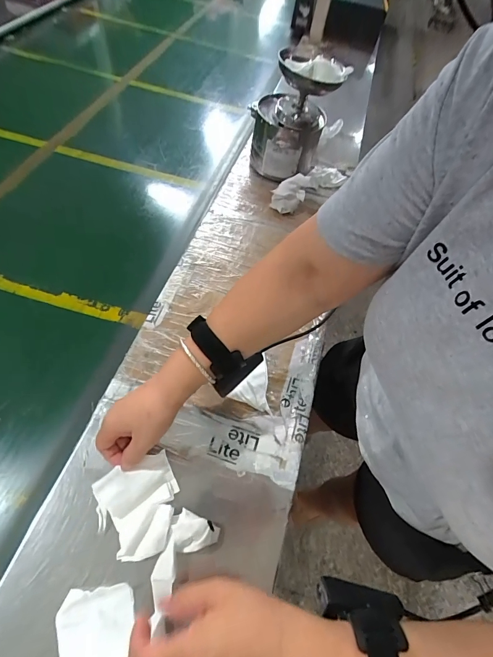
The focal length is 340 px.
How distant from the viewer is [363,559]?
1041 mm

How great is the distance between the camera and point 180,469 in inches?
16.32

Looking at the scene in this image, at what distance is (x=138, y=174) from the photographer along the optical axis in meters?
0.770

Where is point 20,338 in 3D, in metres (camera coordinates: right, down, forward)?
(-0.341, 0.014, 0.519)

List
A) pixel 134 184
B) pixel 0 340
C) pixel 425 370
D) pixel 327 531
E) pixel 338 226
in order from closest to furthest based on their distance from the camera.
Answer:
1. pixel 425 370
2. pixel 338 226
3. pixel 0 340
4. pixel 134 184
5. pixel 327 531

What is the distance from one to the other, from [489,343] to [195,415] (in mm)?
342

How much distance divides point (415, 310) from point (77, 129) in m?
1.023

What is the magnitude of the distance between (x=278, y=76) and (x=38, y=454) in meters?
1.166

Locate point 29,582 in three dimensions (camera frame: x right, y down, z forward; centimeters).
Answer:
(-21.8, 25.5, 34.5)

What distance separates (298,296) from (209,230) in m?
0.364

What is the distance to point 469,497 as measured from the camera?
0.228 meters

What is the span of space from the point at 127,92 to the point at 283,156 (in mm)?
624

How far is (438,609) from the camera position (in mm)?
954

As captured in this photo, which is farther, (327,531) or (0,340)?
(327,531)

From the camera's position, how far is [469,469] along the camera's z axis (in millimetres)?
226

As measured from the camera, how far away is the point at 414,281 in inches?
9.86

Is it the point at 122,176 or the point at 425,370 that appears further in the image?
the point at 122,176

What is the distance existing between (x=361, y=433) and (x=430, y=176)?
0.310 metres

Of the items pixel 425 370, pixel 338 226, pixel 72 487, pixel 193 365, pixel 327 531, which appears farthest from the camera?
pixel 327 531

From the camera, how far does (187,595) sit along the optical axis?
287mm

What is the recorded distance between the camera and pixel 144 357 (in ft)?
1.597

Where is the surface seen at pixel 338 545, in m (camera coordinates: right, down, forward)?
(0.281, 0.665, 1.052)

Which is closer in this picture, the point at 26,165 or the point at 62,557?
the point at 62,557
